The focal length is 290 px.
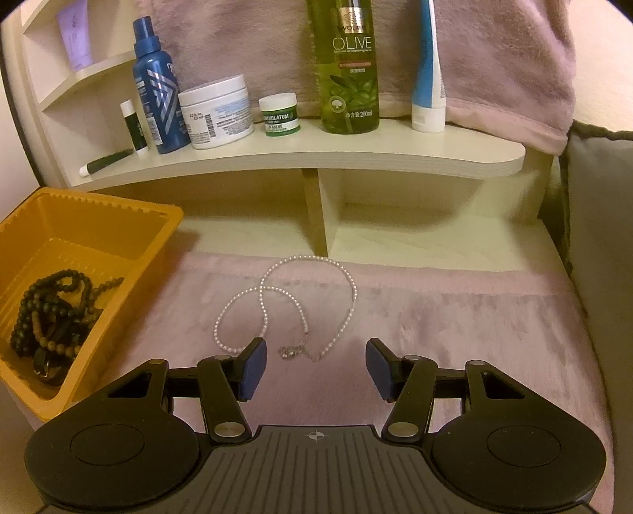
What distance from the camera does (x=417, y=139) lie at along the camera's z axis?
193 mm

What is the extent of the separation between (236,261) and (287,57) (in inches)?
7.62

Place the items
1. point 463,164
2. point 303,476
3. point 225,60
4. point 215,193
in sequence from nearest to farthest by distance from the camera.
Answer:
point 303,476
point 463,164
point 225,60
point 215,193

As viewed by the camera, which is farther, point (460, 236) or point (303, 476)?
point (460, 236)

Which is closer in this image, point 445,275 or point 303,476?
point 303,476

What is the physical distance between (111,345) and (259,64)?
0.902ft

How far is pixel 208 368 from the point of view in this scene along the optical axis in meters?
0.083

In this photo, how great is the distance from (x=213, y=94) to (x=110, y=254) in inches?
8.43

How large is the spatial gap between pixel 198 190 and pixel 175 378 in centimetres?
32.0

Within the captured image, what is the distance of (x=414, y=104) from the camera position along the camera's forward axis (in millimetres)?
195

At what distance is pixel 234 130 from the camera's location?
228 mm

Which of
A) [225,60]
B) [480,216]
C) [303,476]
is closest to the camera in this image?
[303,476]

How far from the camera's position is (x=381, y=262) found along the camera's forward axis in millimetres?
247

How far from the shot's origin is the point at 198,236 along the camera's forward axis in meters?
0.312

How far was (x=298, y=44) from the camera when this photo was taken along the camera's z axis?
0.200 m

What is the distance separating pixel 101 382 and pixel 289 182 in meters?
0.276

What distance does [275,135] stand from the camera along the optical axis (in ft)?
0.744

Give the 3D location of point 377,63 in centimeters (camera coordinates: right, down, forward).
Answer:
(4.9, -17.2, 19.6)

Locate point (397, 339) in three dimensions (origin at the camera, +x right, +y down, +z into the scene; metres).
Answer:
(0.053, 0.044, 0.188)

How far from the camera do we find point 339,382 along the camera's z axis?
0.172 metres

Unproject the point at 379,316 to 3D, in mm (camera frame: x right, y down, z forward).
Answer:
(44, 31, 203)

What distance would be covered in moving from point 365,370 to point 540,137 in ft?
0.792

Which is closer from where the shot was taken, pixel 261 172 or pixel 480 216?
pixel 480 216
